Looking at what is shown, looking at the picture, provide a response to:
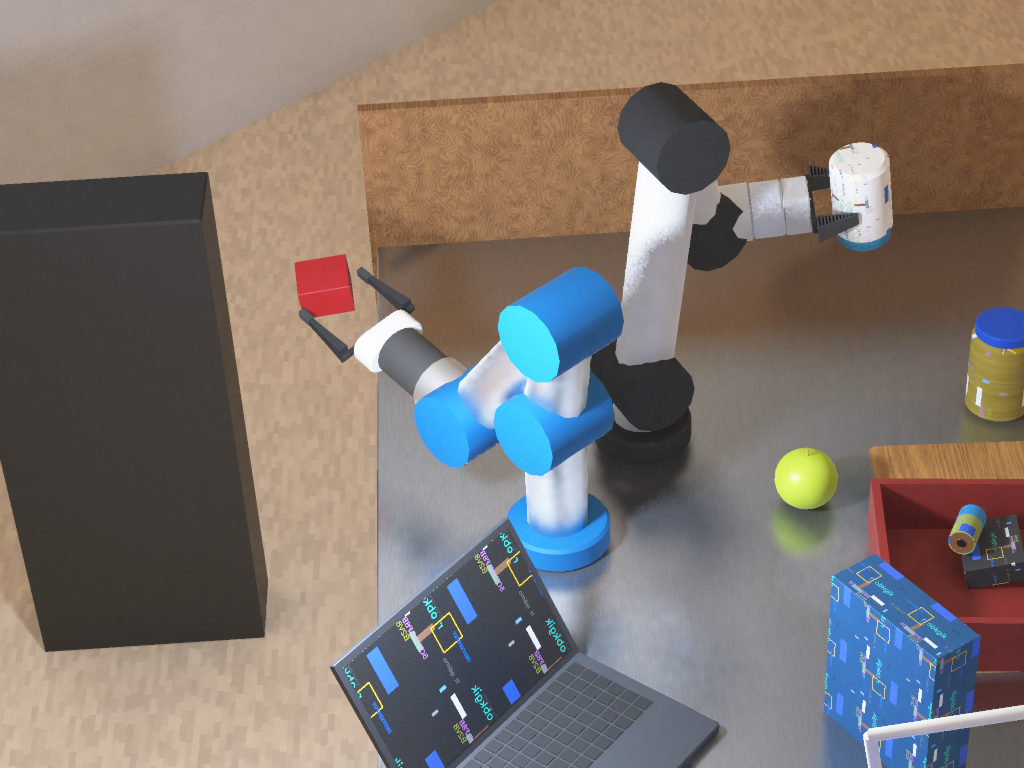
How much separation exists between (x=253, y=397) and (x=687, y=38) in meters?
1.698

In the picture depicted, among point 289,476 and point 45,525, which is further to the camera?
point 289,476

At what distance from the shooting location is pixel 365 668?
2.284 m

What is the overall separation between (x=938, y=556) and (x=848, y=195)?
0.473 meters

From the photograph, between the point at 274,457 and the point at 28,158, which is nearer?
the point at 274,457

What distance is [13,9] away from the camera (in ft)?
14.267

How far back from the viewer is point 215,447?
3295 millimetres

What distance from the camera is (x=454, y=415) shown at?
2.582 meters

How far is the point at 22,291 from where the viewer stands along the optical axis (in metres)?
3.109

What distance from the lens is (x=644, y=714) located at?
239.8cm

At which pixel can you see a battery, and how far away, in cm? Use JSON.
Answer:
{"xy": [967, 529], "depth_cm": 253.6}

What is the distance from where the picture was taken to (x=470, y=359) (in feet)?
9.805

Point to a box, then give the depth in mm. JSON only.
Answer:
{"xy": [898, 664], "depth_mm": 2238}

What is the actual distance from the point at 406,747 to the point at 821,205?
50.50 inches

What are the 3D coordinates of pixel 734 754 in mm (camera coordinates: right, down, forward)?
(247, 411, 2359)

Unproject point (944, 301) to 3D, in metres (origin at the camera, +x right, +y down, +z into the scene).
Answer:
(0.621, -0.119, 3.054)

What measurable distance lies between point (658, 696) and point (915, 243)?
1044 millimetres

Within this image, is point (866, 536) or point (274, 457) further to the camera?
point (274, 457)

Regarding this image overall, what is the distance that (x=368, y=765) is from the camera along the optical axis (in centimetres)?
329.5
